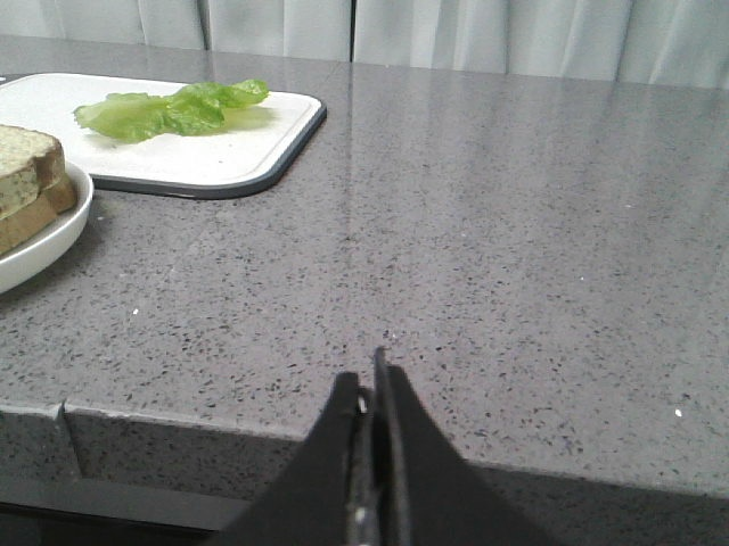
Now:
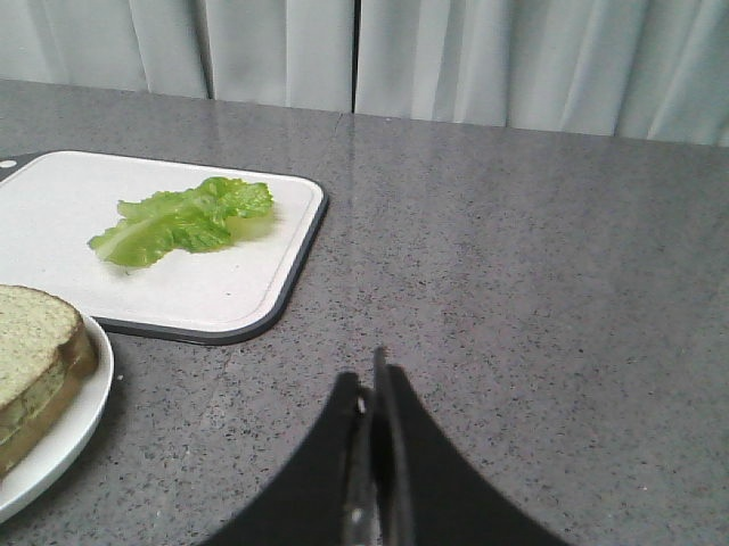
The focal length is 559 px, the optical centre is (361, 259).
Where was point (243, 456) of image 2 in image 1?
[234, 274]
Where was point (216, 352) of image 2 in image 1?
[207, 204]
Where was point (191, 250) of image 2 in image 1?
[182, 134]
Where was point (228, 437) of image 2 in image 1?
[218, 260]
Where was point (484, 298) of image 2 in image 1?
[492, 178]
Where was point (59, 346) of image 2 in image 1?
[34, 158]
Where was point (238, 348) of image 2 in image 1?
[230, 202]
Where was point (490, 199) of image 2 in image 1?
[494, 117]
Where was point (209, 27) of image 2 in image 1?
out of view
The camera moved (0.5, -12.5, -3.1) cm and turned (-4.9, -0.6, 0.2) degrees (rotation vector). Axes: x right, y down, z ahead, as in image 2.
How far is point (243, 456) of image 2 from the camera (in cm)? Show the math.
Match in image 1: (234, 274)
Lens distortion: small
Corrected for the turn = (234, 274) rotated by (4.9, 0.6, -0.2) degrees = (240, 227)
Parallax in y = 227 - 456 = -229 px
Pixels from centre = 227 - 259 = -32 px
Depth = (focal length * move down - pixels from centre * move ahead) / parallax = (559 * (-12.5) - (-32) * (-3.1)) / (-229) = (-6987.5 - 99.2) / (-229) = -7086.7 / (-229) = 30.9 cm
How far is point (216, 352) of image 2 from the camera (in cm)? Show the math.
Match in image 1: (207, 204)
Lens distortion: small
Corrected for the turn = (207, 204) rotated by (4.9, 0.6, -0.2) degrees = (211, 156)
Parallax in y = 156 - 352 = -196 px
Pixels from centre = 156 - 259 = -103 px
Depth = (focal length * move down - pixels from centre * move ahead) / parallax = (559 * (-12.5) - (-103) * (-3.1)) / (-196) = (-6987.5 - 319.3) / (-196) = -7306.8 / (-196) = 37.3 cm
